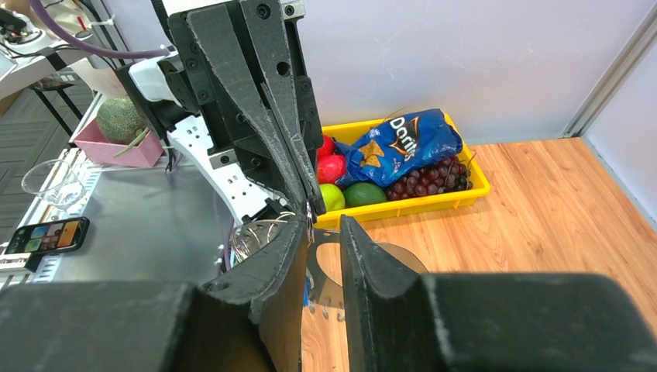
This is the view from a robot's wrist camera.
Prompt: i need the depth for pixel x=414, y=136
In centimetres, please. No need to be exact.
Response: 69 centimetres

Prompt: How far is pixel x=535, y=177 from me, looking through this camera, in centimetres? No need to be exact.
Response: 74 centimetres

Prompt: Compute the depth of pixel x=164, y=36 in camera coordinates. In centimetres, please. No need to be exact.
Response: 59 centimetres

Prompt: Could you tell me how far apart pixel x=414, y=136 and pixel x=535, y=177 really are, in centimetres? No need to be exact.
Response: 30 centimetres

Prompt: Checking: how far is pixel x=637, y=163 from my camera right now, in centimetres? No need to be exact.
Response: 70 centimetres

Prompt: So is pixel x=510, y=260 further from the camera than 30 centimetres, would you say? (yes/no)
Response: yes

